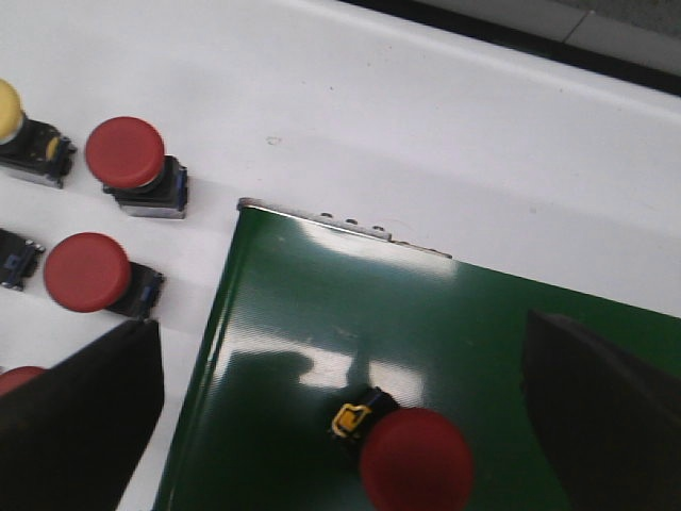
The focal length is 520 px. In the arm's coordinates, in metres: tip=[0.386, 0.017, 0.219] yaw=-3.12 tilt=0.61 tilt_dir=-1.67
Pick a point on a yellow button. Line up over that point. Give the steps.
Yellow button: at (11, 101)
Going straight down, the gripper lands at: (306, 374)
Error right in the picture ≈ -0.149 m
Error up in the picture ≈ 0.126 m
Picture right, in the arm's axes = (cos(yaw), sin(yaw)) = (cos(-3.12), sin(-3.12)) = (-1.000, -0.022)
Picture up, in the arm's axes = (-sin(yaw), cos(yaw)) = (0.022, -1.000)
Move = error right · picture right + error up · picture up = -0.149 · (-1.000, -0.022) + 0.126 · (0.022, -1.000) = (0.152, -0.123) m
New position = tip + move = (0.386, 0.017) + (0.152, -0.123) = (0.538, -0.106) m
Length of the move = √(0.152² + (-0.123)²) = 0.196 m
Lined up to begin with (within 0.02 m)? 0.196 ≥ 0.02, so no
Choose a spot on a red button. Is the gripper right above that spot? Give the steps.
Red button: at (88, 265)
Going straight down, the gripper lands at: (306, 374)
Error right in the picture ≈ -0.103 m
Error up in the picture ≈ 0.047 m
Picture right, in the arm's axes = (cos(yaw), sin(yaw)) = (cos(-3.12), sin(-3.12)) = (-1.000, -0.022)
Picture up, in the arm's axes = (-sin(yaw), cos(yaw)) = (0.022, -1.000)
Move = error right · picture right + error up · picture up = -0.103 · (-1.000, -0.022) + 0.047 · (0.022, -1.000) = (0.104, -0.045) m
New position = tip + move = (0.386, 0.017) + (0.104, -0.045) = (0.490, -0.028) m
Length of the move = √(0.104² + (-0.045)²) = 0.113 m
Lined up (within 0.02 m)? 0.113 ≥ 0.02, so no
